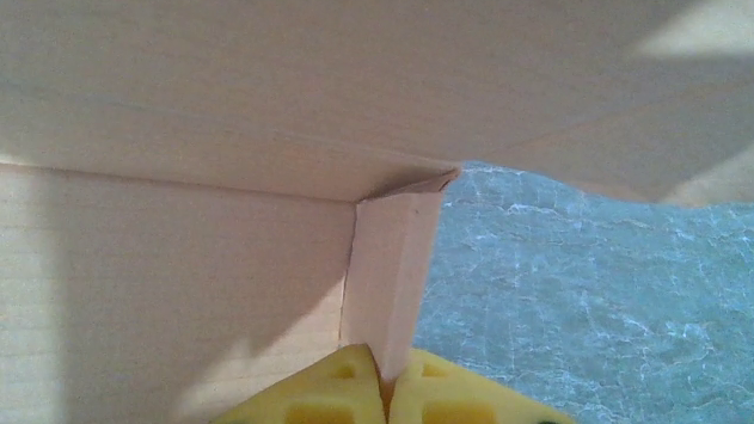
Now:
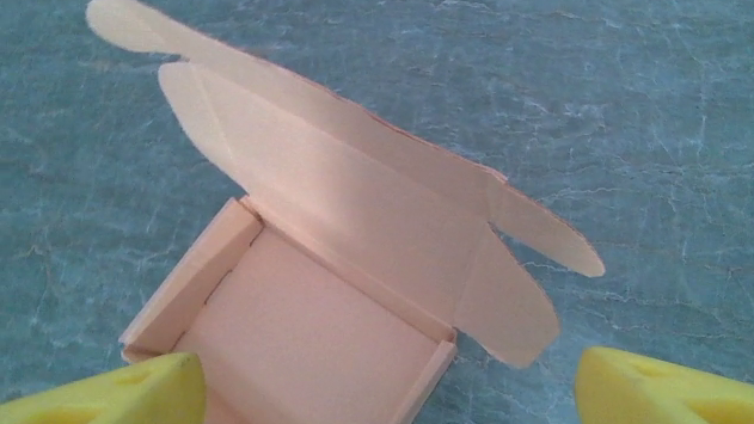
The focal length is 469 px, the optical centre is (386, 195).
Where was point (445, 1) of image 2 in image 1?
[513, 206]
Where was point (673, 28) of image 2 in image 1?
[742, 240]
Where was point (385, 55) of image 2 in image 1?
[463, 263]
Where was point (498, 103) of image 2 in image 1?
[596, 321]
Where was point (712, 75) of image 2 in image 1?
out of view
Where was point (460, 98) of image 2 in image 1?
[555, 315]
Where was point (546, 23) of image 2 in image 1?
[620, 232]
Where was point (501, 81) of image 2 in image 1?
[592, 296]
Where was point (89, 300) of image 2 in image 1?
out of view
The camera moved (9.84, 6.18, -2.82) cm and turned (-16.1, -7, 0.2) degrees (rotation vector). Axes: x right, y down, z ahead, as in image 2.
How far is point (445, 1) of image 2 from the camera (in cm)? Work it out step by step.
In image 1: (513, 206)
Lens distortion: small
With the camera's turn undone = (513, 206) rotated by (16.1, 7, -0.2) degrees = (583, 68)
Shift in x = 583 - 445 = 138 px
Pixels from centre = 583 - 386 = 197 px
Depth = (focal length * move right - pixels from centre * move ahead) / shift = (469 * 9.84 - 197 * (-2.82)) / 138 = (4614.96 - (-555.54)) / 138 = 5170.5 / 138 = 37.5 cm
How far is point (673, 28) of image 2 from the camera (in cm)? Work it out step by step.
In image 1: (742, 240)
Lens distortion: small
With the camera's turn undone = (742, 240) rotated by (16.1, 7, -0.2) degrees = (848, 103)
Shift in x = 848 - 673 = 175 px
Pixels from centre = 848 - 386 = 462 px
Depth = (focal length * move right - pixels from centre * move ahead) / shift = (469 * 9.84 - 462 * (-2.82)) / 175 = (4614.96 - (-1302.84)) / 175 = 5917.8 / 175 = 33.8 cm
